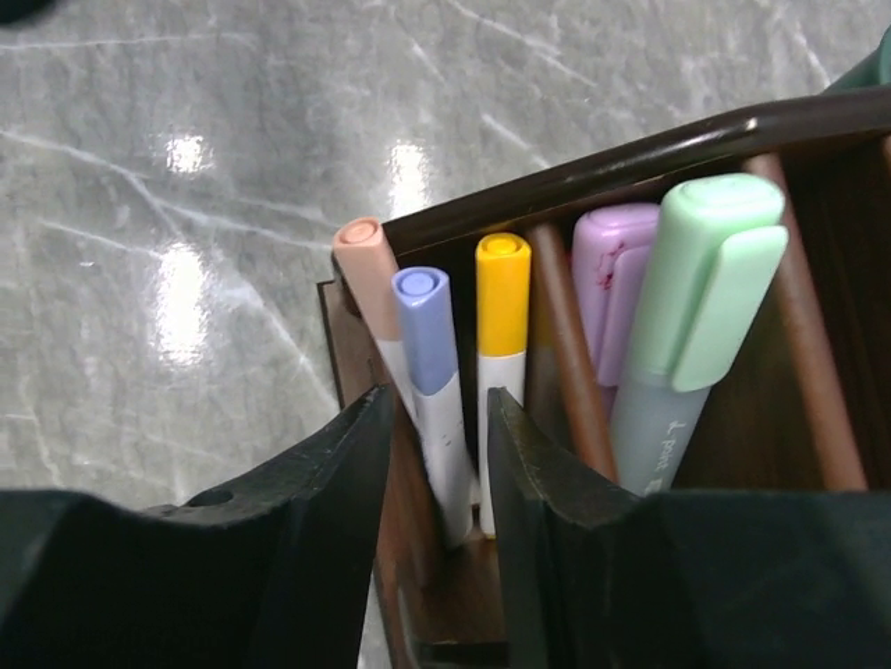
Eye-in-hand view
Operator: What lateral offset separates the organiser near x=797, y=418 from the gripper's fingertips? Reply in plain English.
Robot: Roughly 7.6 cm right for the organiser near x=797, y=418.
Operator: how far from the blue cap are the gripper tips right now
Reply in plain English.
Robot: 4.3 cm in a straight line.
